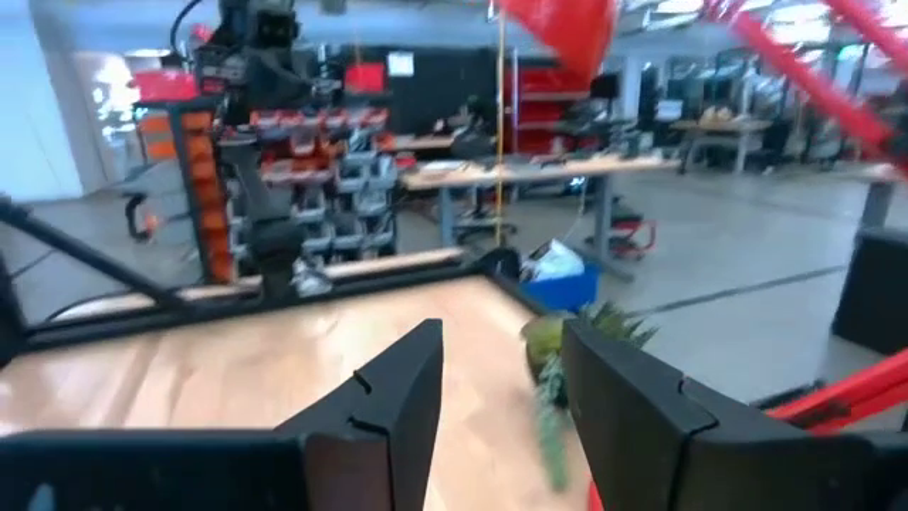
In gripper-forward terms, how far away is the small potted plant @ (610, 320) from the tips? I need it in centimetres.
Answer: 31.0 cm
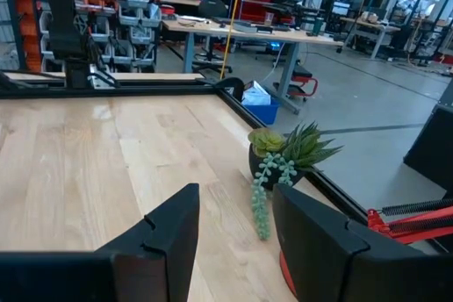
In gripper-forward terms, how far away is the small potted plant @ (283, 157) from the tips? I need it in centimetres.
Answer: 29.5 cm
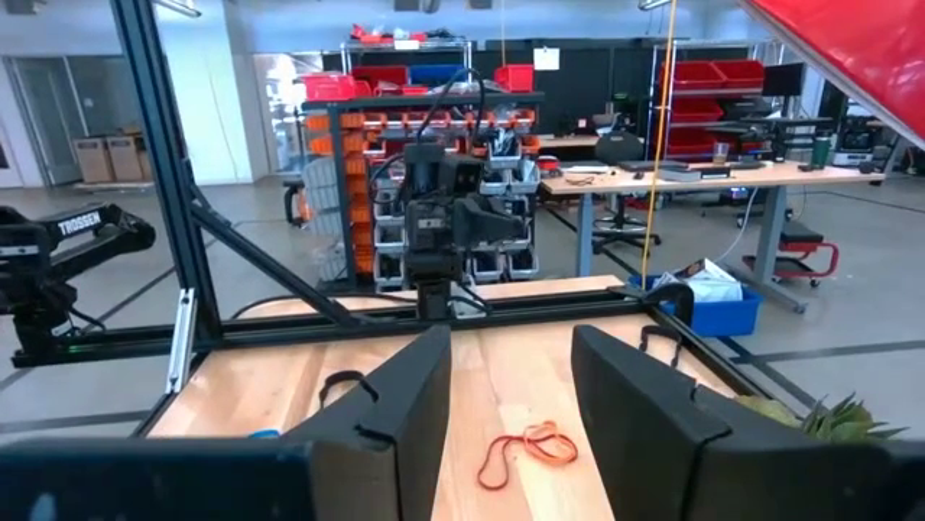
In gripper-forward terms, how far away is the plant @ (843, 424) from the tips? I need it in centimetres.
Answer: 20.4 cm
